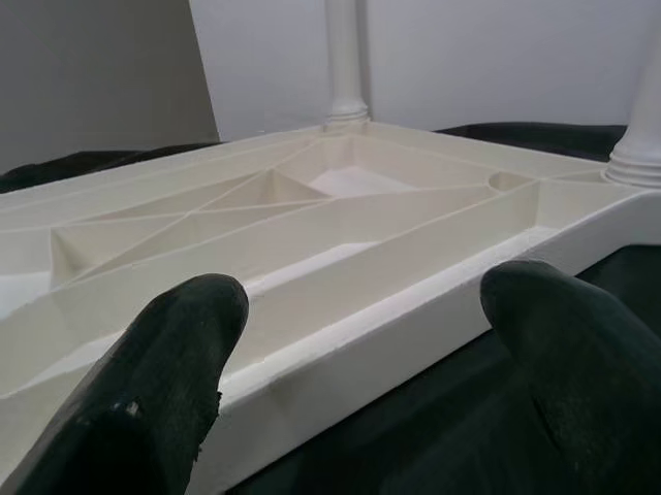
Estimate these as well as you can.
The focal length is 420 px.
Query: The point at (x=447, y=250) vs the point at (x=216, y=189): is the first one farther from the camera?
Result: no
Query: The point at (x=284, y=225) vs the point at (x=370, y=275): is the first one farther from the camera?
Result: yes
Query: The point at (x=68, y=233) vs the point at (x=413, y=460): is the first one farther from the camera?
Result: yes
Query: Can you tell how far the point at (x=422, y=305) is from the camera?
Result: Its depth is about 15.2 cm.
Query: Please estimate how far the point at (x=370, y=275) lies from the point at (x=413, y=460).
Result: 7.6 cm
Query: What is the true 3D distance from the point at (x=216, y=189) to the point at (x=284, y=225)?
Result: Around 11.4 cm.
